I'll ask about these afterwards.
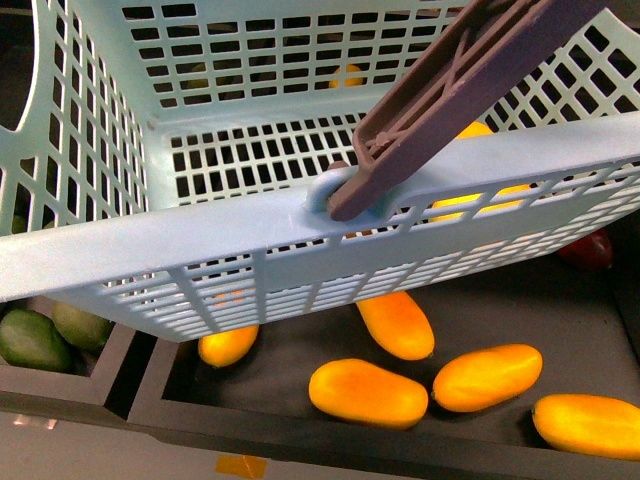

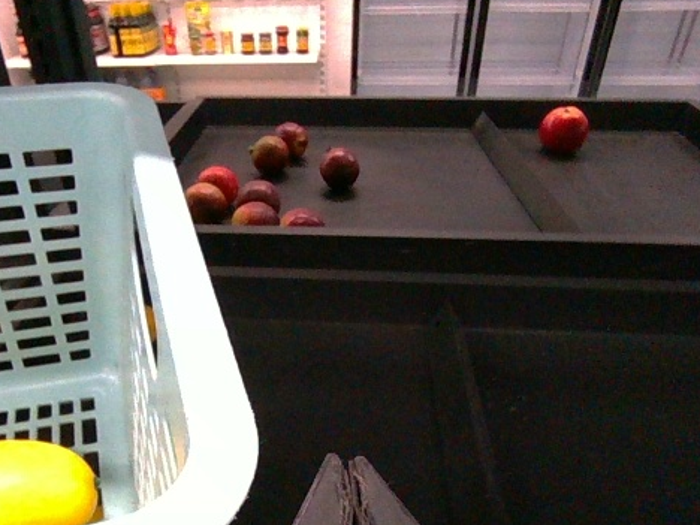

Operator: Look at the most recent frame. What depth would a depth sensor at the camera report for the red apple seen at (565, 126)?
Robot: Approximately 1.25 metres.
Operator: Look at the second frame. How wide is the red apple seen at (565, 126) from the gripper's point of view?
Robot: About 0.10 metres, judging by the image.
